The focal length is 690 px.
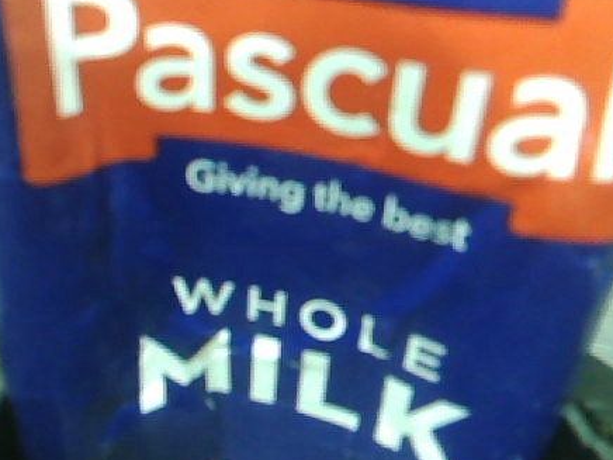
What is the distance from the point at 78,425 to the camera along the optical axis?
2.96 inches

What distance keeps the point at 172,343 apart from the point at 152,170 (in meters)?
0.02

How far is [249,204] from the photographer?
0.200ft

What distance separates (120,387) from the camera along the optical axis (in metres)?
0.07

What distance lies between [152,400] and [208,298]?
0.01m

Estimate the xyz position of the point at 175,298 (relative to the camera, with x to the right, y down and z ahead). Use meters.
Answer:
(-0.013, 0.007, 0.068)

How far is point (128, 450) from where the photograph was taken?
79 mm

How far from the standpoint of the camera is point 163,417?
0.08 meters

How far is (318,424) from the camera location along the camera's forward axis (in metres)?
0.07

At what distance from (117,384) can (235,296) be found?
17 millimetres

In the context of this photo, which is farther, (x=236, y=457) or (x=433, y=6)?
(x=236, y=457)

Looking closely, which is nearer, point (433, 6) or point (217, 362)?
point (433, 6)

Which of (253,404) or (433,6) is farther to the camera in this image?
(253,404)

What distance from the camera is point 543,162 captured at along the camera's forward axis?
0.06 metres

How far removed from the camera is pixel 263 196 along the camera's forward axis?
0.198 ft

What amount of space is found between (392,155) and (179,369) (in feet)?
0.11

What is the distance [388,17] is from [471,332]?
30mm

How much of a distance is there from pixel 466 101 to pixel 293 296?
24 mm

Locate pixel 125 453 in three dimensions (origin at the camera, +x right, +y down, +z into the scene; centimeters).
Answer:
(-2.0, 2.5, 7.9)

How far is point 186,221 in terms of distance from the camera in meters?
0.06

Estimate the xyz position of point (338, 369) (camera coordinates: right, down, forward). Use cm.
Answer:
(0.3, 1.4, 7.1)
